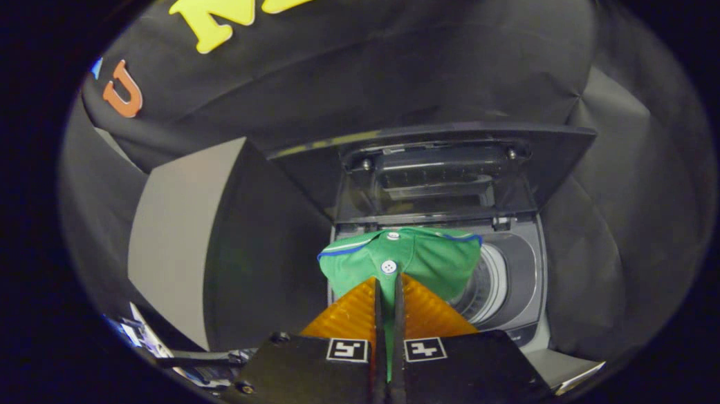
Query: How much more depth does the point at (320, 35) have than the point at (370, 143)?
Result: 160 millimeters
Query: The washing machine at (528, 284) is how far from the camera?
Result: 251 millimeters
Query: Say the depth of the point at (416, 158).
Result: 204 millimeters
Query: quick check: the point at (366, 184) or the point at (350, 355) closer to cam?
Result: The point at (350, 355)
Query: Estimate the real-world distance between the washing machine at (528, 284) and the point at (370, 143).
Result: 334 millimeters
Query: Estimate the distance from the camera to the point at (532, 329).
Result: 216 millimeters
